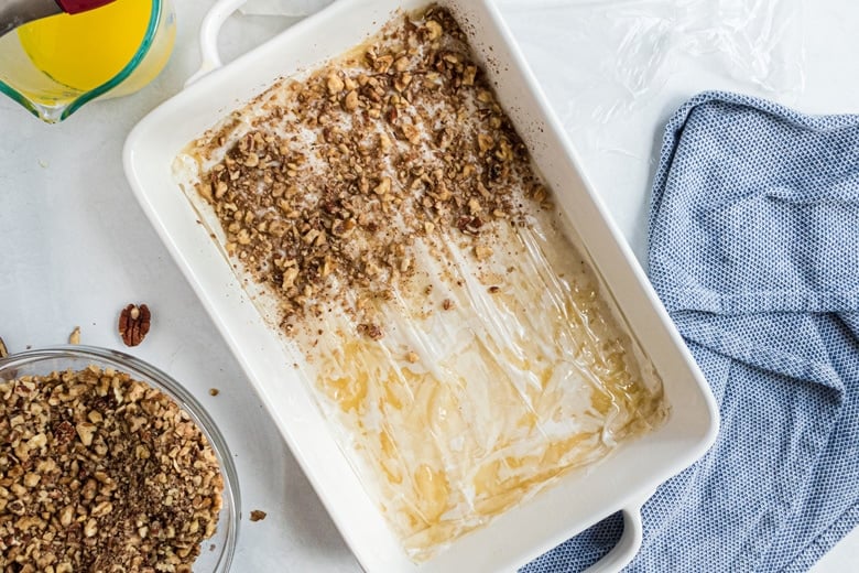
the baking dish handle at (623, 542) range from camera: 806 millimetres
